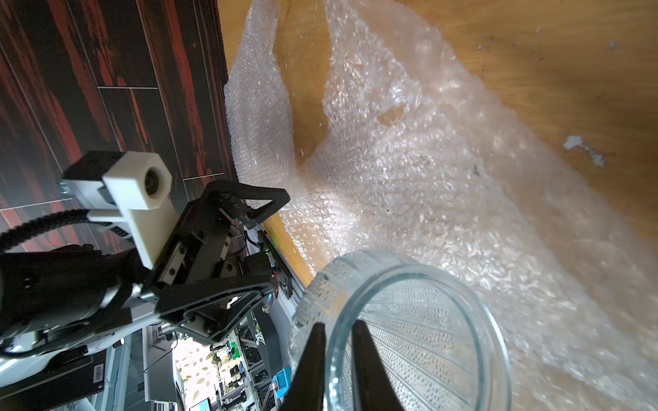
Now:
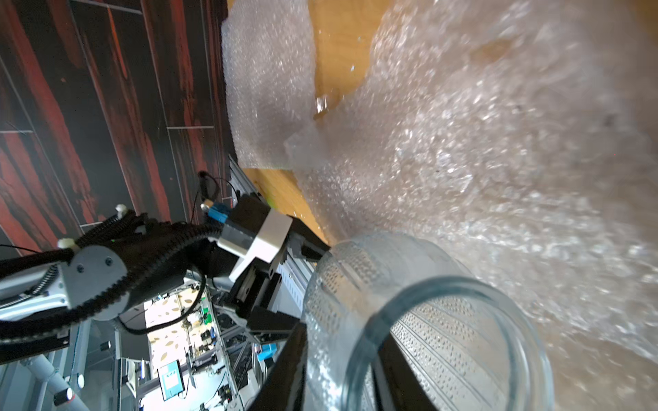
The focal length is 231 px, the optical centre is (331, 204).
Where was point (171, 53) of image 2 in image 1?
[183, 117]
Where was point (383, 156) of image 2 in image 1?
[348, 197]
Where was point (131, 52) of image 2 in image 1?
[150, 121]
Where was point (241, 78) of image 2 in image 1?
[240, 131]
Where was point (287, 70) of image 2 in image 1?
[273, 126]
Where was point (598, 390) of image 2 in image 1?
out of view
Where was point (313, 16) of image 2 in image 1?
[285, 82]
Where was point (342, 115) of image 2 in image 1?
[315, 163]
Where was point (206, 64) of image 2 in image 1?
[213, 120]
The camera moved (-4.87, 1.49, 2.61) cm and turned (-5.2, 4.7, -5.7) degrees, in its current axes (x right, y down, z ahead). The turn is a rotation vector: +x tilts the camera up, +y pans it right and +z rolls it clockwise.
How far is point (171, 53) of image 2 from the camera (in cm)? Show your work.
In image 1: (183, 117)
Lens distortion: small, but non-square pixels can throw off triangulation
Estimated depth ≈ 55.4 cm
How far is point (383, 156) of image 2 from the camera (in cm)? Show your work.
In image 1: (348, 197)
Lens distortion: small
With the camera's turn undone = (348, 197) rotated by (5.2, -4.7, 5.7) degrees = (331, 177)
Disparity in x = 331 - 383 = -52 px
Pixels from centre = 331 - 331 = 0 px
Depth = (focal length × move right - pixels from centre × move ahead) / disparity = (231 × (-4.87) - 0 × 2.61) / (-52) = (-1124.97 - 0) / (-52) = -1124.97 / (-52) = 21.6 cm
